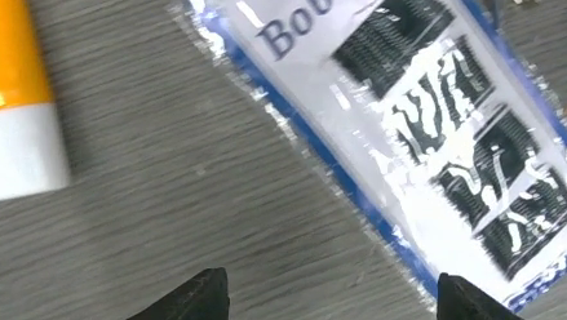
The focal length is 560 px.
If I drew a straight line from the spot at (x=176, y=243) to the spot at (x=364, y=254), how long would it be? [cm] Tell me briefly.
approx 7.0 cm
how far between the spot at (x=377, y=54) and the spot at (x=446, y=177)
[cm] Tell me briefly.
Straight line: 5.1 cm.
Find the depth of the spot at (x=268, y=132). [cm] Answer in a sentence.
The camera is 20.3 cm from the spot at (x=268, y=132).
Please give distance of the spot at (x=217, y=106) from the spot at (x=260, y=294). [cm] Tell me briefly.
roughly 7.1 cm
